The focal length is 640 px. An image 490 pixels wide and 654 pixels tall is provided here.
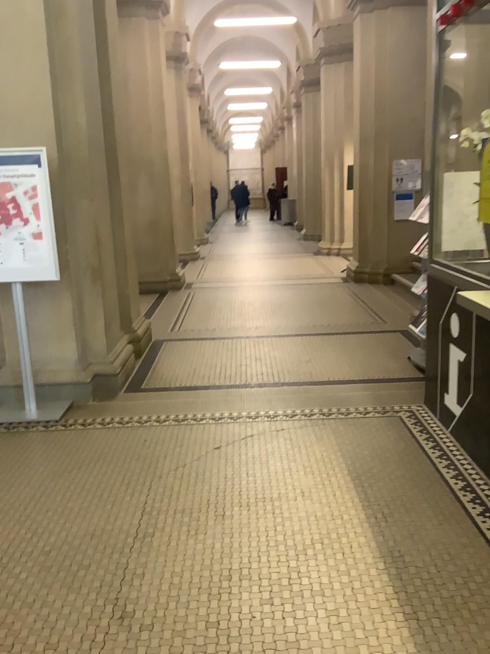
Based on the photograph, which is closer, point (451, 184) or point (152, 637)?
point (152, 637)

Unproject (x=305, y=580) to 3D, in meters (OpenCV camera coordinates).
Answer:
(0.23, 0.99, 2.51)

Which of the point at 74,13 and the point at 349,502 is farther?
the point at 74,13

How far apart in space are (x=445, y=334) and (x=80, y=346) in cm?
271

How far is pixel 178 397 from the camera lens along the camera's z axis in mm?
4684

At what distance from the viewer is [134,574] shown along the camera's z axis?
8.51 feet

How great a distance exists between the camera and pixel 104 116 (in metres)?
4.68

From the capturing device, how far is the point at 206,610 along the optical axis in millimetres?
2357

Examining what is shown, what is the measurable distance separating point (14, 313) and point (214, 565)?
8.27ft

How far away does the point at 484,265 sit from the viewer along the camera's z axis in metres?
3.69

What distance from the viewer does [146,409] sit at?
450 cm

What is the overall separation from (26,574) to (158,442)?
140 centimetres

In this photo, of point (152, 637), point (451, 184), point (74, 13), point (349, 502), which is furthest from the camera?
point (74, 13)

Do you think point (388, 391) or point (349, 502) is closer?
point (349, 502)

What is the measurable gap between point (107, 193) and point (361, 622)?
3.61 meters

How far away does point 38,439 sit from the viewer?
408 centimetres

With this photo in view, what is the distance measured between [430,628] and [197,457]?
1781 mm

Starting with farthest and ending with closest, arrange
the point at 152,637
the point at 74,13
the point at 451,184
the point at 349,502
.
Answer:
the point at 74,13 → the point at 451,184 → the point at 349,502 → the point at 152,637

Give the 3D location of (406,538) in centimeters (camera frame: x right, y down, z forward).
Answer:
(70, 92, 277)

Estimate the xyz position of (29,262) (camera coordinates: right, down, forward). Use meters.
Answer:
(-1.44, -0.43, 4.28)

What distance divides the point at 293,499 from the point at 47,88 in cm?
318

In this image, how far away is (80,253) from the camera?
476 cm

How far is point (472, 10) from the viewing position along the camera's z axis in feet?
10.7
